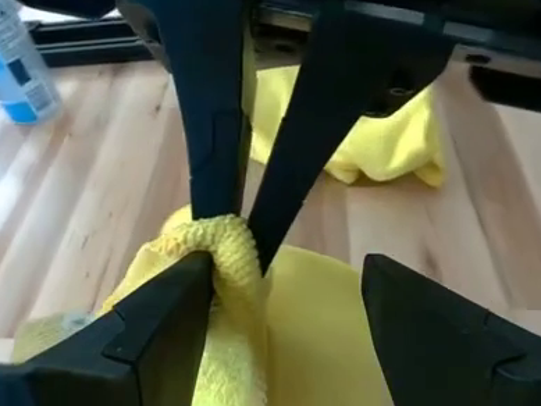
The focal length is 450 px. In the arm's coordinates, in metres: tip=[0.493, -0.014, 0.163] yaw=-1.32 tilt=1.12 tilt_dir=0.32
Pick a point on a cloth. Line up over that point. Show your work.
Cloth: pixel (388, 150)
Spot straight below the gripper: below the picture
Error right in the picture ~ 0.071 m
Error up in the picture ~ 0.191 m
Picture right, in the arm's axes = (cos(yaw), sin(yaw)) = (cos(-1.32), sin(-1.32)) = (0.248, -0.969)
Picture up, in the arm's axes = (-sin(yaw), cos(yaw)) = (0.969, 0.248)
Move = error right * picture right + error up * picture up = 0.071 * (0.248, -0.969) + 0.191 * (0.969, 0.248) = (0.203, -0.021) m
New position = tip + move = (0.493, -0.014) + (0.203, -0.021) = (0.696, -0.035) m
Length of the move = sqrt(0.203**2 + (-0.021)**2) = 0.204 m
Lined up already (within 0.02 m)? 0.204 >= 0.02, so no
